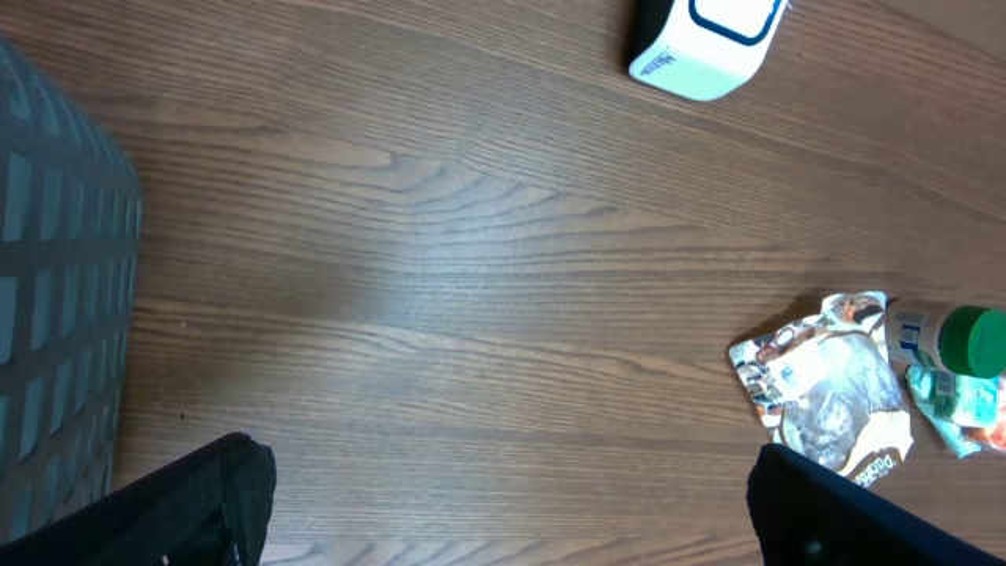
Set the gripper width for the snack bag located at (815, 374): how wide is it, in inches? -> 4.8 inches
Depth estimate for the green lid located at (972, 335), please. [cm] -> 45.3 centimetres
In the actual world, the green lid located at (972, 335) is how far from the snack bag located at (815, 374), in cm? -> 14.2 centimetres
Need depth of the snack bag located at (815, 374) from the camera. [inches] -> 18.2 inches
